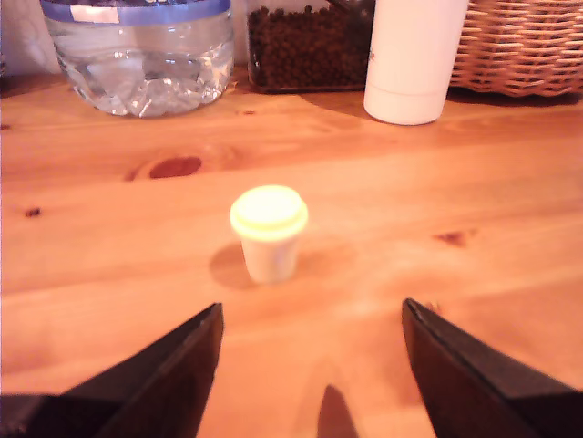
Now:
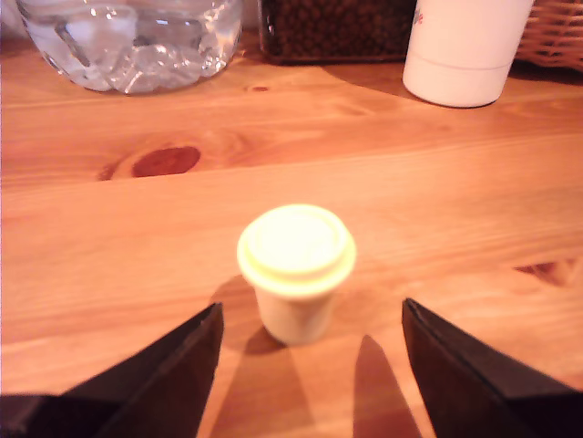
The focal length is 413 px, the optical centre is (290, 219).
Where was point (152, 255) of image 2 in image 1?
[167, 231]
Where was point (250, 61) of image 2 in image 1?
[241, 91]
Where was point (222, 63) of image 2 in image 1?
[218, 92]
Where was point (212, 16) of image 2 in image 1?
[210, 57]
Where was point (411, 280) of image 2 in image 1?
[355, 244]
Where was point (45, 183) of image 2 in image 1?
[82, 184]
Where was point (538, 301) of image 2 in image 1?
[444, 256]
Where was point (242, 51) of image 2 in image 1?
[234, 83]
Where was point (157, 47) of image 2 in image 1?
[164, 80]
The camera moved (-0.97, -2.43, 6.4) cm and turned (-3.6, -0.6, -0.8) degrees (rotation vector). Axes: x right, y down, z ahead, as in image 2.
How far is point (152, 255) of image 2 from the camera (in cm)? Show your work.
Same point in image 1: (167, 231)
Lens distortion: small
With the camera's turn undone = (167, 231) rotated by (3.6, 0.6, 0.8) degrees = (172, 203)
Parallax in y = 203 - 255 = -52 px
Pixels from centre = 203 - 219 = -16 px
Depth = (focal length · move down - pixels from centre · move ahead) / parallax = (413 · (-2.43) - (-16) · 6.4) / (-52) = (-1003.59 - (-102.4)) / (-52) = -901.19 / (-52) = 17.3 cm
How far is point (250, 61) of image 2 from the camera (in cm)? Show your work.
Same point in image 1: (241, 91)
Lens distortion: small
With the camera's turn undone = (241, 91) rotated by (3.6, 0.6, 0.8) degrees = (246, 61)
Parallax in x = 246 - 250 = -4 px, too small to triangulate
Depth ≈ 33.7 cm
